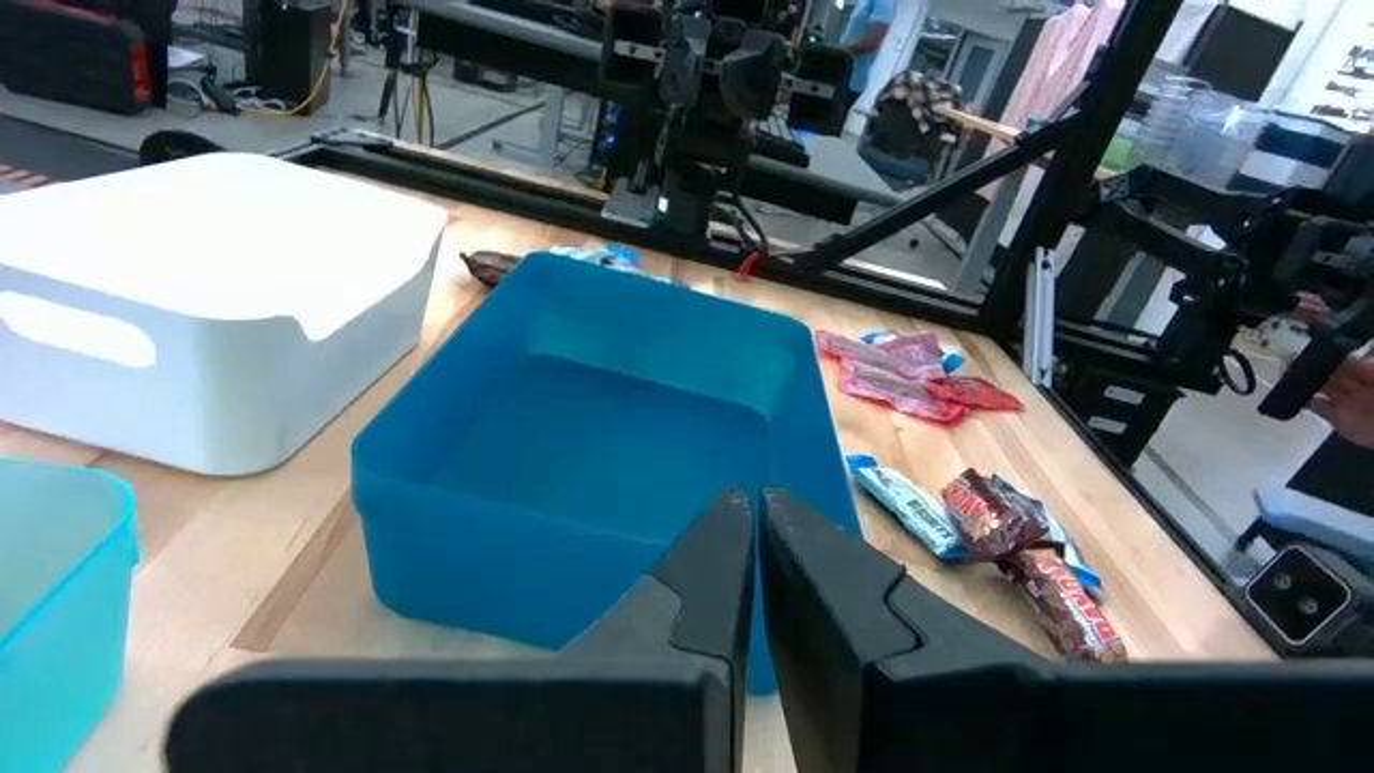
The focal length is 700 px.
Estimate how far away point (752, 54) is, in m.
0.488
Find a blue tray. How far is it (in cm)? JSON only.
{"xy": [617, 396], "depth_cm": 43.6}
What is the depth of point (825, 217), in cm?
104.5
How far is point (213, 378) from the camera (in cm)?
26.6
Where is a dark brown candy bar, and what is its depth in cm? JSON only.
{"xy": [1076, 623], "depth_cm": 32.2}
